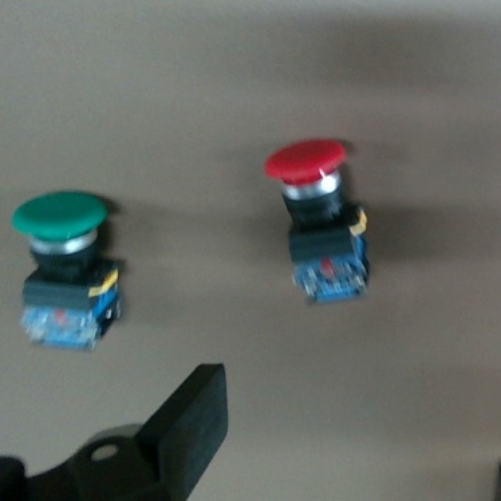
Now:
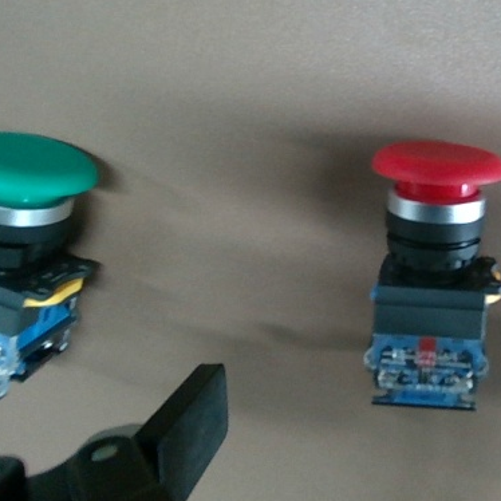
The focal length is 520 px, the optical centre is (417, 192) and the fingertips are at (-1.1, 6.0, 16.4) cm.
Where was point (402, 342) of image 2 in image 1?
[311, 267]
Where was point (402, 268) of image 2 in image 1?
[301, 225]
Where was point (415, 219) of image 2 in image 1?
[298, 198]
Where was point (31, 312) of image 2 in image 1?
[94, 299]
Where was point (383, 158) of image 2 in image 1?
[270, 166]
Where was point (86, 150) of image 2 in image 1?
[94, 194]
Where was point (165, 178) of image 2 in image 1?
[148, 199]
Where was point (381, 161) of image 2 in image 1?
[268, 168]
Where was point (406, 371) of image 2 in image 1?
[319, 283]
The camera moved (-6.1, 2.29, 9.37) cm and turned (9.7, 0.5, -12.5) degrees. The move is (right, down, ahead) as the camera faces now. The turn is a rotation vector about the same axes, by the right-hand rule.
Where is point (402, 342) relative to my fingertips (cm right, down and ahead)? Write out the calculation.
In image 1: (311, 267)
Lens distortion: small
Without the rotation = (311, 267) rotated by (-9.7, -0.5, 12.5) degrees = (278, 333)
Disparity in x = 278 − 402 = -124 px
Pixels from centre = 278 − 417 = -139 px
Depth = (focal length × move right − pixels from centre × move ahead) ÷ disparity = (520 × (-6.1) − (-139) × 9.37) ÷ (-124) = (-3172 − (-1302.43)) ÷ (-124) = -1869.57 ÷ (-124) = 15.1 cm
Right of the camera = (x − centre x) × depth ÷ focal length = (402 − 417) × 15.1 ÷ 520 = -0.4 cm
Down from the camera = (y − centre y) × depth ÷ focal length = (342 − 192) × 15.1 ÷ 520 = 4.4 cm
From the fingertips = (right, down, depth) − fingertips = (-0.4, 4.4, 15.1) − (-1.1, 6.0, 16.4) = (0.7, -1.6, -1.3) cm
Between the fingers? maybe
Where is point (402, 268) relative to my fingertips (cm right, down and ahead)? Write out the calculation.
In image 1: (301, 225)
Lens distortion: small
Without the rotation = (301, 225) rotated by (-9.7, -0.5, 12.5) degrees = (280, 287)
Disparity in x = 280 − 402 = -122 px
Pixels from centre = 280 − 417 = -137 px
Depth = (focal length × move right − pixels from centre × move ahead) ÷ disparity = (520 × (-6.1) − (-137) × 9.37) ÷ (-122) = (-3172 − (-1283.69)) ÷ (-122) = -1888.31 ÷ (-122) = 15.5 cm
Right of the camera = (x − centre x) × depth ÷ focal length = (402 − 417) × 15.5 ÷ 520 = -0.4 cm
Down from the camera = (y − centre y) × depth ÷ focal length = (268 − 192) × 15.5 ÷ 520 = 2.3 cm
From the fingertips = (right, down, depth) − fingertips = (-0.4, 2.3, 15.5) − (-1.1, 6.0, 16.4) = (0.7, -3.7, -0.9) cm
Between the fingers? no
